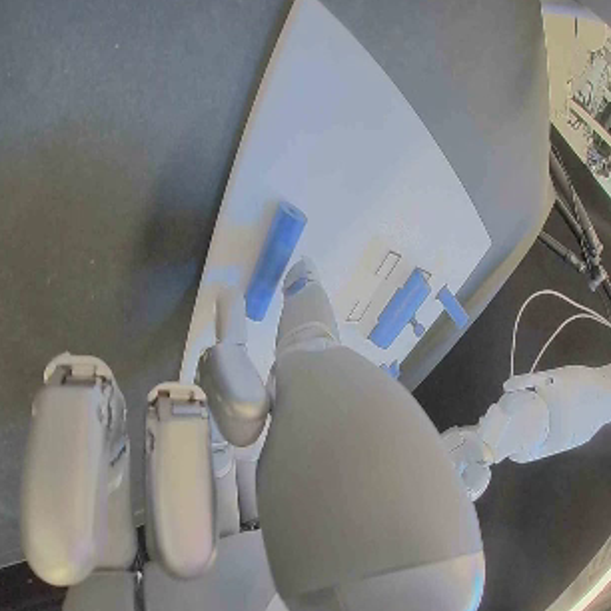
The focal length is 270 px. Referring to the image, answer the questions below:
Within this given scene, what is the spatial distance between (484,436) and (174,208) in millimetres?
453

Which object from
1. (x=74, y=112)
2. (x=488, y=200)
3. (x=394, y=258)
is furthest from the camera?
(x=488, y=200)

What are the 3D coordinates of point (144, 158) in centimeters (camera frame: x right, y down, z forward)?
(-5.5, -4.4, 8.1)

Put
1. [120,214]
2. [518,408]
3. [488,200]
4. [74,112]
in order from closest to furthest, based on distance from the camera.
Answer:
[74,112] → [120,214] → [488,200] → [518,408]

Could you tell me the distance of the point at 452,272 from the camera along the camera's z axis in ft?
1.035

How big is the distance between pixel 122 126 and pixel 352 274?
155 millimetres

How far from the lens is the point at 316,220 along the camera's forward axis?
144mm

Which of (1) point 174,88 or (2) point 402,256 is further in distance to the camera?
(2) point 402,256

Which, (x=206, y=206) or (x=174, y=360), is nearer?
(x=206, y=206)

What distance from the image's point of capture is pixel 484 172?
8.68 inches

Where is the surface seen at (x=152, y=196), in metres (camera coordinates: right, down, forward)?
(-0.057, -0.035, 0.091)

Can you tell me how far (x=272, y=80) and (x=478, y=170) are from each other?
20.8cm

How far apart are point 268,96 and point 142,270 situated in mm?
77

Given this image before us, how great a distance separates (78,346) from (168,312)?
0.048 m

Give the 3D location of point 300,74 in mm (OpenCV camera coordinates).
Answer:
(-1, -73, 94)

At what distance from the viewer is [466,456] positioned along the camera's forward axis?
35.6 cm

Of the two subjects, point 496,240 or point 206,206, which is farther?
point 496,240

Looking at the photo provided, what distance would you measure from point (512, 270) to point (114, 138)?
2.704ft

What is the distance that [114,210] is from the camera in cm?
8.4

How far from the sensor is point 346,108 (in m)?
0.114

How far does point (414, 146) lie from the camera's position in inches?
5.98

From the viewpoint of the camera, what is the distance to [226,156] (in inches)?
3.95

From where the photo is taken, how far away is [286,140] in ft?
0.353
